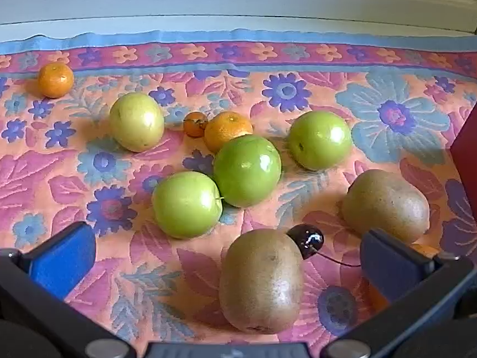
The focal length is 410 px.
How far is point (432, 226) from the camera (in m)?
0.309
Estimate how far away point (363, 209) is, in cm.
27.7
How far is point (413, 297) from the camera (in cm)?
6.9
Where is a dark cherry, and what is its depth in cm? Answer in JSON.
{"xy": [309, 239], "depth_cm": 27.8}
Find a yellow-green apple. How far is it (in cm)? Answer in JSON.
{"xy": [136, 120], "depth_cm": 31.9}
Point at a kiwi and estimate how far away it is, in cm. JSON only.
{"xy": [260, 281], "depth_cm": 22.5}
